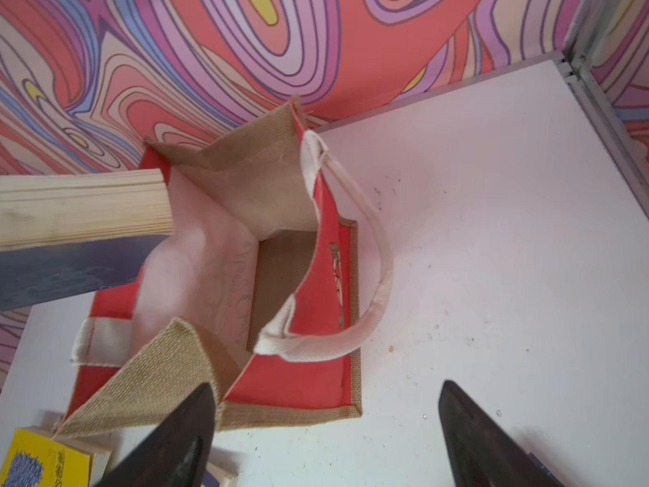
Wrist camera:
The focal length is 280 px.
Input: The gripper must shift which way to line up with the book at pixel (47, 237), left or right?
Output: left
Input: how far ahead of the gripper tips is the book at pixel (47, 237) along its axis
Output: about 0.045 m
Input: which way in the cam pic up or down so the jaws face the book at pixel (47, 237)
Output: up
